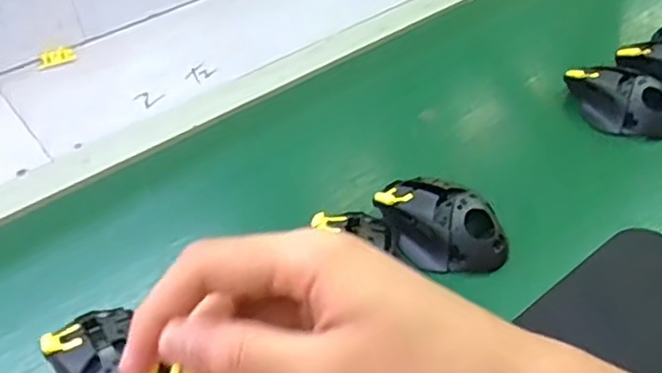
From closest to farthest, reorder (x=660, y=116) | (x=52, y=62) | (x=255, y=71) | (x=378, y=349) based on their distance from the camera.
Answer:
(x=378, y=349)
(x=660, y=116)
(x=255, y=71)
(x=52, y=62)

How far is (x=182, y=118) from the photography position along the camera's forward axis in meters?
0.70

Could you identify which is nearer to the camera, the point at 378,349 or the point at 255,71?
the point at 378,349

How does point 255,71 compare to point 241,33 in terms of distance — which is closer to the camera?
point 255,71

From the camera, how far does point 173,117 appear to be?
0.70m

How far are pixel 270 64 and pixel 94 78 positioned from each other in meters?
0.21

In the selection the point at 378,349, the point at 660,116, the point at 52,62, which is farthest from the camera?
the point at 52,62

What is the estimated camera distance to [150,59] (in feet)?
2.65

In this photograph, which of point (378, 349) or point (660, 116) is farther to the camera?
point (660, 116)

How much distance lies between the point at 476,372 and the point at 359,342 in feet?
0.14

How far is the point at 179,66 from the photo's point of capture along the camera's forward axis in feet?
2.59

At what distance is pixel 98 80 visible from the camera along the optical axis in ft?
2.57

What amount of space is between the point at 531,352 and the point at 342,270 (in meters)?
0.07

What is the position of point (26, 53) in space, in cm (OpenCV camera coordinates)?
(-36.8, -16.2, 83.3)

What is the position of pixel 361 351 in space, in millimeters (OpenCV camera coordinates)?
(11, 55, 222)

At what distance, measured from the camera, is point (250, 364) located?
0.23 meters

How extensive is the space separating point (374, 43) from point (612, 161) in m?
0.29

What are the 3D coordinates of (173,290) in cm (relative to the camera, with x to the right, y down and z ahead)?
(-5.7, 3.8, 24.4)

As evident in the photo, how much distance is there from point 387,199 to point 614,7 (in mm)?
776

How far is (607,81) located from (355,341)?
47.3 cm

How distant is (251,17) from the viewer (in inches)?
34.09

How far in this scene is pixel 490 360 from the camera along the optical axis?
22.4 centimetres

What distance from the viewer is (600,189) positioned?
58.0 cm
